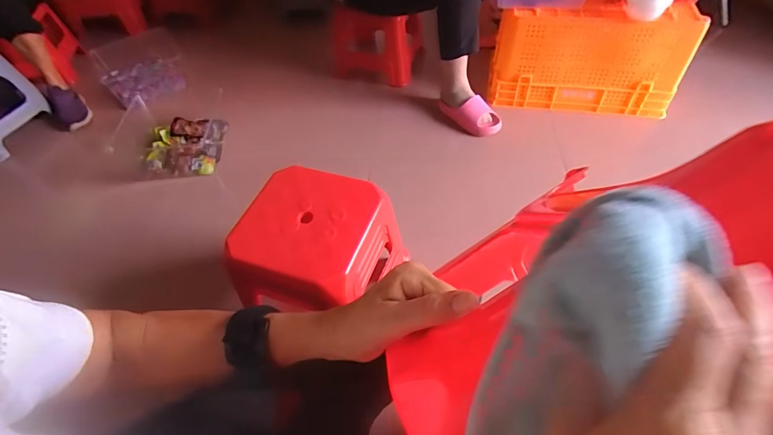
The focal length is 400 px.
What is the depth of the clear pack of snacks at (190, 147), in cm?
129.6
